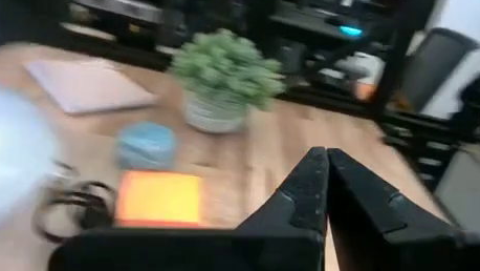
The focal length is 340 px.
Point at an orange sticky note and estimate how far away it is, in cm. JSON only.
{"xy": [159, 194], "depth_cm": 33.8}
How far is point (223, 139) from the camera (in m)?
0.500
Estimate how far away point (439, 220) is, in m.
0.062
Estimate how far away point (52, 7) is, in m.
0.182
